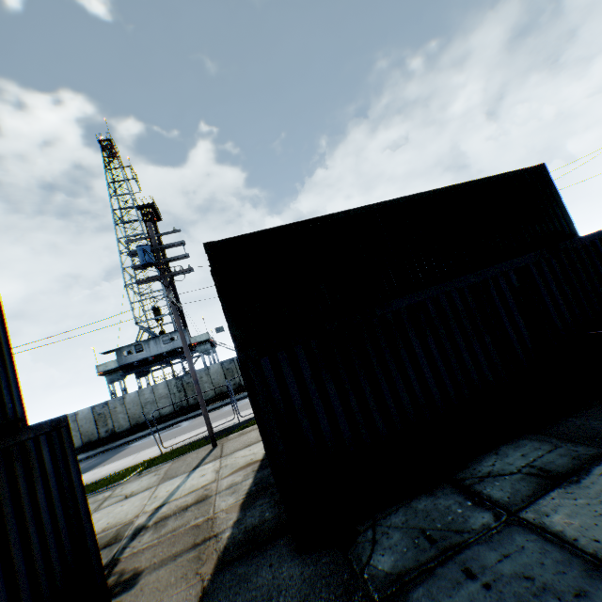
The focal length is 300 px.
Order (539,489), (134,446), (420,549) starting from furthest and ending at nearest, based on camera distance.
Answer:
(134,446), (539,489), (420,549)

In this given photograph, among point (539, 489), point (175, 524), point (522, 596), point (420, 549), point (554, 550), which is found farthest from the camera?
point (175, 524)

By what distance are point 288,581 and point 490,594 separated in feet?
7.81

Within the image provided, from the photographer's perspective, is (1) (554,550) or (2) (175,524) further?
(2) (175,524)

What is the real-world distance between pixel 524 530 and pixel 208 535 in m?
5.17

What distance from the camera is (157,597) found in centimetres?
447

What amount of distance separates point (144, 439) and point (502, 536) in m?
24.2

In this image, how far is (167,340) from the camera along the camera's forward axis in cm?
3123

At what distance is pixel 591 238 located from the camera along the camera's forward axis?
6906mm

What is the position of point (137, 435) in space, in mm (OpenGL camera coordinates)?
(-12860, -10636, -23719)

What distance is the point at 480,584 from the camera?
302cm

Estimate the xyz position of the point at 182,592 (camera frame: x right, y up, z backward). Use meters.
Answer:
(-1.74, -4.26, -4.41)

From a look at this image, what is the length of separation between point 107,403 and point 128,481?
17654 mm

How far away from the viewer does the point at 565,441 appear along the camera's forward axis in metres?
4.77

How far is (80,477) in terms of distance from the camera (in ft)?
16.2

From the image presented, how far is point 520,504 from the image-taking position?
3842mm

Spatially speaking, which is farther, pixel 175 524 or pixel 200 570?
pixel 175 524

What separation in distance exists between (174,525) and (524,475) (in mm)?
6814

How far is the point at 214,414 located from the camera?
22312 millimetres

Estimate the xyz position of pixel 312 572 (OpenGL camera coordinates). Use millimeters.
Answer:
(153, -3536, -3922)

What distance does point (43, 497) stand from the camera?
4102 millimetres

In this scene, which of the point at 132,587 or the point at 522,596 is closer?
the point at 522,596

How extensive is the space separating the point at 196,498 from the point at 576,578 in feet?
24.7
